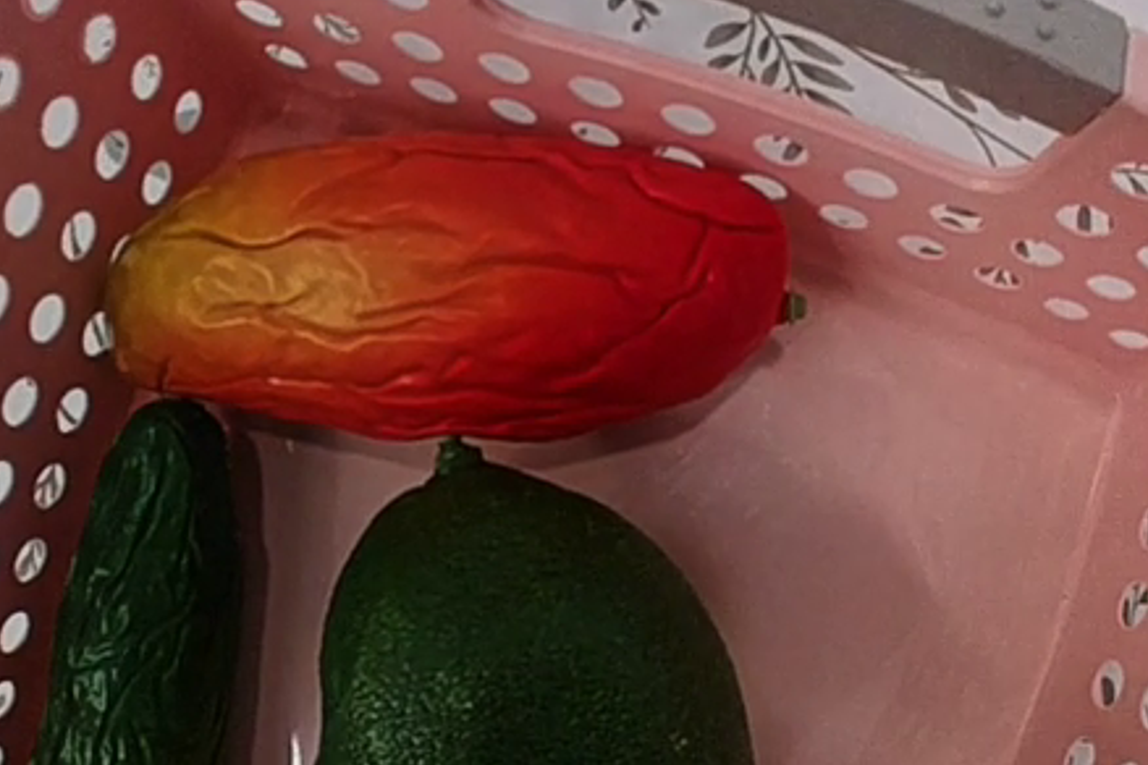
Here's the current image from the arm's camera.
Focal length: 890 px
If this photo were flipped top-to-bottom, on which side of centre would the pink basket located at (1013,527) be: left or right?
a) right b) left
a
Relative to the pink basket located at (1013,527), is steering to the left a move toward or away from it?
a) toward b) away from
b
